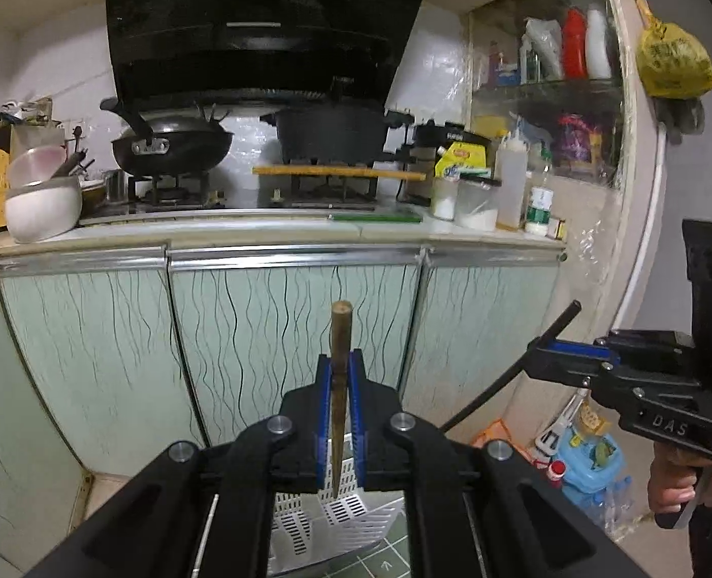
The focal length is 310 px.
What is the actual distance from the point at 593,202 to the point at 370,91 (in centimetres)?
73.6

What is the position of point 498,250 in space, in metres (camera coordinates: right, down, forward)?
(0.302, -0.080, 0.608)

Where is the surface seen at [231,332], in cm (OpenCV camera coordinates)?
(-22.2, 7.9, 52.3)

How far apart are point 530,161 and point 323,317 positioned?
66.5cm

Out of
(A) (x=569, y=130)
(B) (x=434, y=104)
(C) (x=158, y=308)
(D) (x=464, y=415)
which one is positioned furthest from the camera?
(B) (x=434, y=104)

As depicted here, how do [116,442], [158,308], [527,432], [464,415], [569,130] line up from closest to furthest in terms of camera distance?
[464,415] → [158,308] → [116,442] → [569,130] → [527,432]

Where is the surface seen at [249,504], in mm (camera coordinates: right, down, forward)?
(-21, 43, 49)

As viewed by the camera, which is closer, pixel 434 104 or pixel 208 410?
pixel 208 410

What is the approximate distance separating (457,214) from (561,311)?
1.303ft

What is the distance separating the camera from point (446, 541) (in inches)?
1.66

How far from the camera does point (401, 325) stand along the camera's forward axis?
2.019 ft

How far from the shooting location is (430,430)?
2.93 inches

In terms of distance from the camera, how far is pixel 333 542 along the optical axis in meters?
0.239

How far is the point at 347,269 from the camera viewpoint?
21.21 inches

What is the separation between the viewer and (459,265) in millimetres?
585

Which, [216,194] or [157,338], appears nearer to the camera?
[157,338]

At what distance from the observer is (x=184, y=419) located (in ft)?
1.856

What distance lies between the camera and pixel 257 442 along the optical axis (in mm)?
70

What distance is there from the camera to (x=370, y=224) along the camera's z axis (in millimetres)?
561

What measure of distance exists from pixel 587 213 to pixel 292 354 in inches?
29.86

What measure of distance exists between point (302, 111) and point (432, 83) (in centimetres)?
64.3

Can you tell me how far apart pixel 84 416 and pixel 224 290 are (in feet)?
1.729
